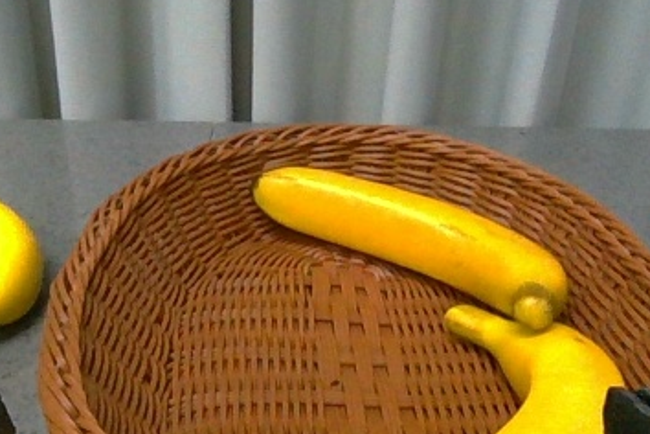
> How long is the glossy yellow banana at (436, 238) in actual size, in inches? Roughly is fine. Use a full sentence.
The true length of the glossy yellow banana at (436, 238), not its pixel size, is 7 inches.
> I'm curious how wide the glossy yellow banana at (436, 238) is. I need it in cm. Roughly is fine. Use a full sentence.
Edge to edge, the glossy yellow banana at (436, 238) spans 4 centimetres.
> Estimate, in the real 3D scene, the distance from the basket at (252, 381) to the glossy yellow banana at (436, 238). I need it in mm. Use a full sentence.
The estimated distance from the glossy yellow banana at (436, 238) to the basket at (252, 381) is 124 millimetres.
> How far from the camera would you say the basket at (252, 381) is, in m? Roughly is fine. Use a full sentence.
The basket at (252, 381) is at a depth of 0.33 metres.
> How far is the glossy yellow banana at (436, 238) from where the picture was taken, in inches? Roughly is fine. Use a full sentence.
The glossy yellow banana at (436, 238) appears at a camera distance of 15 inches.
